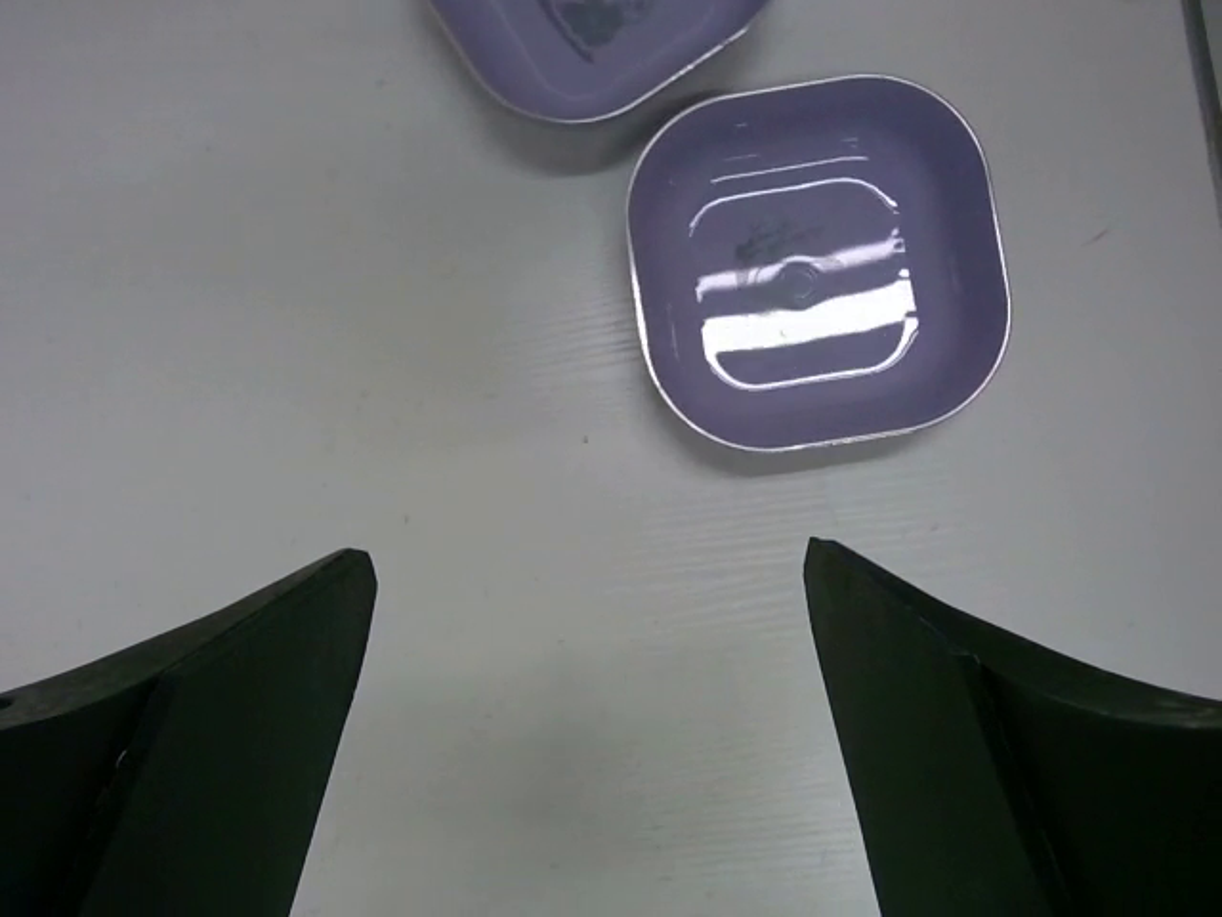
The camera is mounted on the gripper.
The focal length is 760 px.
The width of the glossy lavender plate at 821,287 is 14 centimeters.
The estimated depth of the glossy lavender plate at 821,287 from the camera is 32 centimeters.
